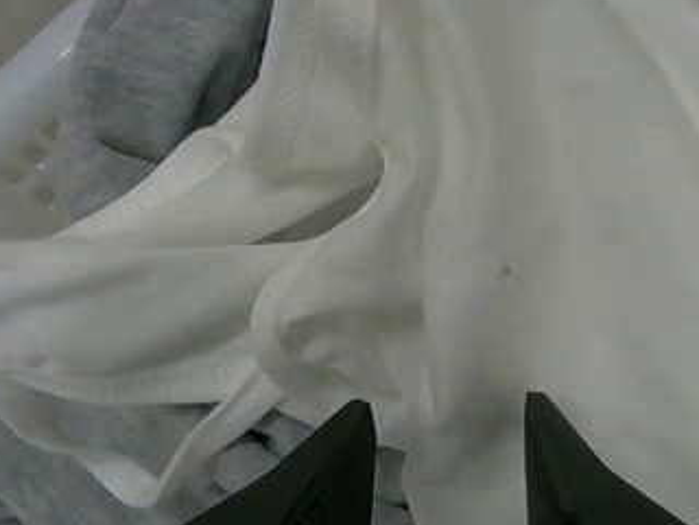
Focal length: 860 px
Q: Looking at this photo, is pixel (630, 73) farther from the camera than pixel (228, 335)?
A: No
Q: I need to know: is pixel (309, 156) over 11cm from the camera?
A: Yes
Q: Please determine whether pixel (520, 462) is closer to the camera than pixel (254, 397).
A: Yes
Q: Pixel (300, 329) or pixel (186, 162), which one's closer? Answer in a sentence.
A: The nearer one is pixel (300, 329).
Q: Please give distance of pixel (228, 335) from pixel (630, 73). Answer in a sentence.
A: That's roughly 8.3cm.
